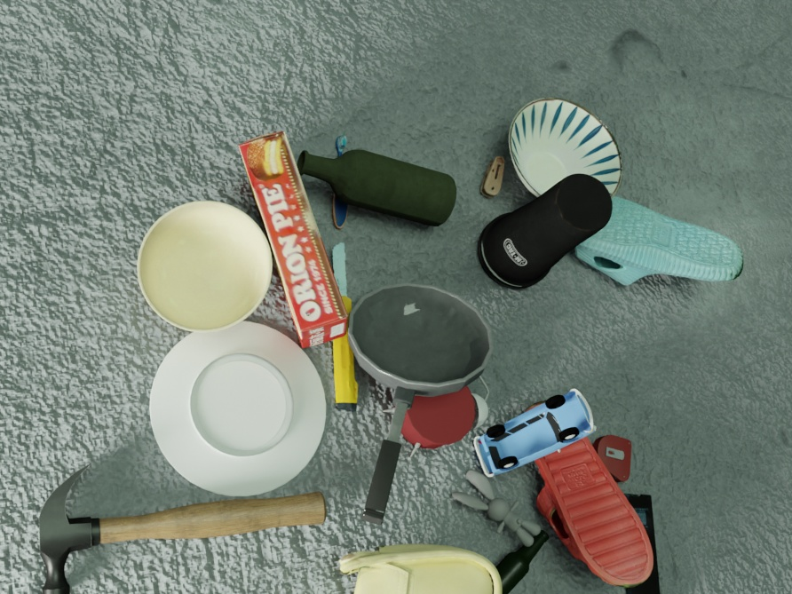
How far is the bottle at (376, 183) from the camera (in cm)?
104.3
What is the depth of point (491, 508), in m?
0.983
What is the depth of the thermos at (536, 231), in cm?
103.1
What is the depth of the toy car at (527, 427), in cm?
99.7
